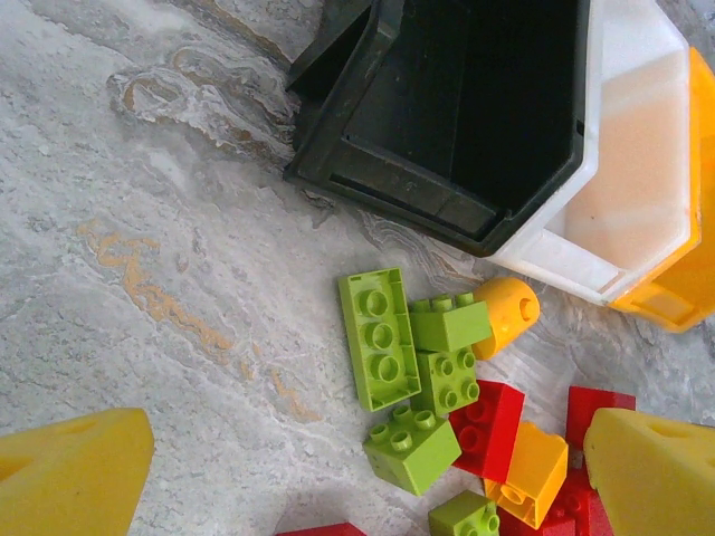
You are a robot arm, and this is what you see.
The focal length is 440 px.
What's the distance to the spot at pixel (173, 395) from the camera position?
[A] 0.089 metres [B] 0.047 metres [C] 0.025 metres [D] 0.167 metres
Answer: [D] 0.167 metres
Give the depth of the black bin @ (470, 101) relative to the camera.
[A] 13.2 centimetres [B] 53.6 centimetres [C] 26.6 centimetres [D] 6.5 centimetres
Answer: [C] 26.6 centimetres
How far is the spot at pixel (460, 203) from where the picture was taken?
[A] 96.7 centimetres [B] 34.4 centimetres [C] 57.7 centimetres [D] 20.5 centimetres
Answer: [D] 20.5 centimetres
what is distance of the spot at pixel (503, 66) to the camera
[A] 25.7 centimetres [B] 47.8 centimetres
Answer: [A] 25.7 centimetres
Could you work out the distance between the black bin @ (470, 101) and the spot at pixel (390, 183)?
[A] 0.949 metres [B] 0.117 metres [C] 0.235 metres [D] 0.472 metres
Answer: [B] 0.117 metres
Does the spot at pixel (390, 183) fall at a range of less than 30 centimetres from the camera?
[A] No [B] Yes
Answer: [B] Yes
